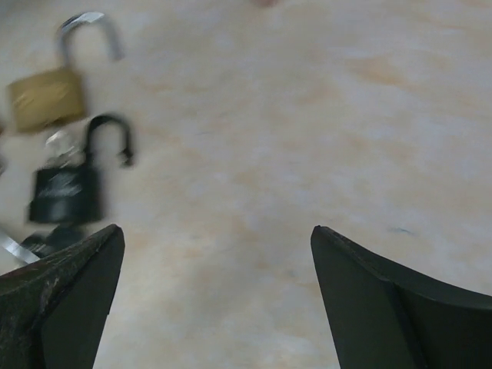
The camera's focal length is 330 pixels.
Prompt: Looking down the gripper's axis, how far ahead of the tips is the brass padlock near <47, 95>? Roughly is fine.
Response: ~179 millimetres

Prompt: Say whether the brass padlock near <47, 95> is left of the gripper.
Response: Yep

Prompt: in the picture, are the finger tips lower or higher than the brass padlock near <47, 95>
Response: Lower

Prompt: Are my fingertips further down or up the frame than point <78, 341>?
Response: Up

